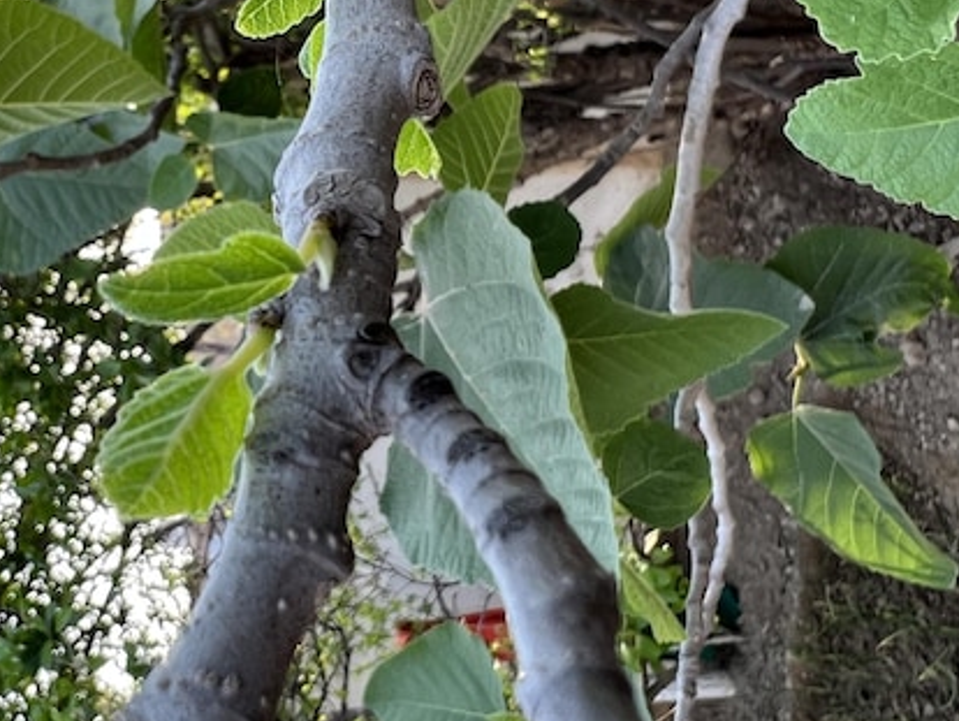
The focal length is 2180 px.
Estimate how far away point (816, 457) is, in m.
1.119
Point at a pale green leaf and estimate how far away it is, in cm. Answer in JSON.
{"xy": [506, 353], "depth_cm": 60.9}
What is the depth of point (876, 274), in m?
1.133
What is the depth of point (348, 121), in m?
0.547
